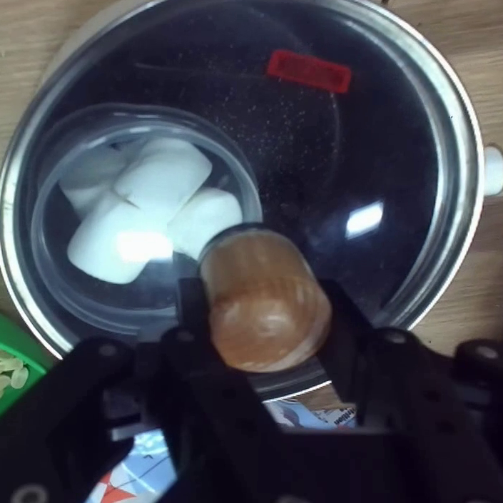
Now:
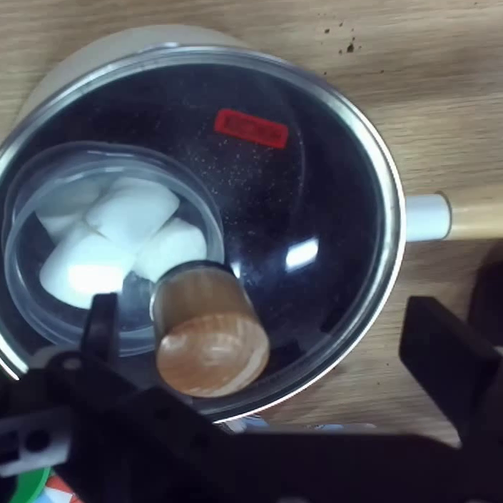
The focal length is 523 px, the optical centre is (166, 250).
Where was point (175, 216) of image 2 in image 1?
[208, 182]
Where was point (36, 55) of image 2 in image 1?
[54, 22]
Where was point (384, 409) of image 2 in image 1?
hidden
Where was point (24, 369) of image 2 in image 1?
[57, 347]
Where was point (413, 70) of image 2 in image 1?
[452, 22]
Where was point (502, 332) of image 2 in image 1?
out of view
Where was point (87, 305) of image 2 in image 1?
[119, 279]
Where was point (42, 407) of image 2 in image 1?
on the gripper
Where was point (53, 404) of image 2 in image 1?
on the gripper
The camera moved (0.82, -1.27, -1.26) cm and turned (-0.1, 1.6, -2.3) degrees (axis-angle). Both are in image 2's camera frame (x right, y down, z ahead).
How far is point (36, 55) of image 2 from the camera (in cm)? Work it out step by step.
In image 1: (54, 22)
Lens distortion: small
Without the rotation = (54, 22) rotated by (0.1, -1.6, 2.3) degrees = (48, 15)
Parallax in y = 15 - 55 = -40 px
Pixels from centre = 15 - 250 = -235 px
Depth = (focal length · move down - pixels from centre · move ahead) / parallax = (523 · (-1.27) - (-235) · (-1.26)) / (-40) = (-664.21 - 296.1) / (-40) = -960.31 / (-40) = 24.0 cm
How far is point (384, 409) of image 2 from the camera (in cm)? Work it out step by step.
In image 1: hidden, so can't triangulate
Depth by eye ≈ 39.5 cm
